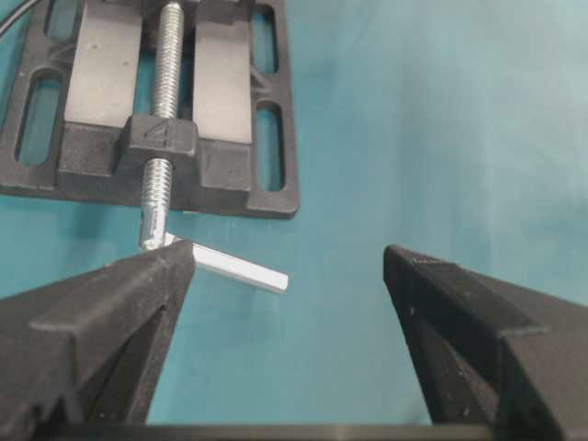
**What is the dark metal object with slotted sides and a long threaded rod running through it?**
It is a bench-type machine vise.

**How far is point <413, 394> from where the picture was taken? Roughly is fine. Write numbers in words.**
thirty-one centimetres

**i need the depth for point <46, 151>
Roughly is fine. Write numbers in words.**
thirty-two centimetres

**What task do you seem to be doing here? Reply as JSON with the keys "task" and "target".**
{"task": "reaching to grip and turn the bar at the end of the screw", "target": "pale bar"}

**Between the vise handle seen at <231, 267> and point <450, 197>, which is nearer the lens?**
the vise handle seen at <231, 267>

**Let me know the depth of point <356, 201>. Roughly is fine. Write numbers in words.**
thirty-six centimetres

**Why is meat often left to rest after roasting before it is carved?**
Resting lets the juices settle back into the meat, so less is lost when it is cut.

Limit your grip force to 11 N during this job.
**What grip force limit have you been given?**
My grip force limit is 11 N.

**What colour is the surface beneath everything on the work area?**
Teal blue

